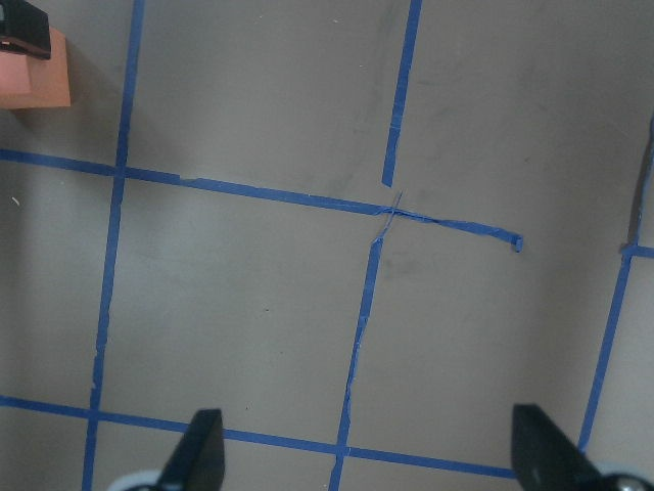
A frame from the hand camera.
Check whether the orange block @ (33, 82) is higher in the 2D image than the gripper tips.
yes
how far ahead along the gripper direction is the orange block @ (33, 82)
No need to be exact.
22 cm
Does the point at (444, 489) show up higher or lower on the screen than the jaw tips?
lower
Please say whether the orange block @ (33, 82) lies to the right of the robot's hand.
no
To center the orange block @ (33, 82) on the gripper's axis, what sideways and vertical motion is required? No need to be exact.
left: 24 cm, then up: 16 cm
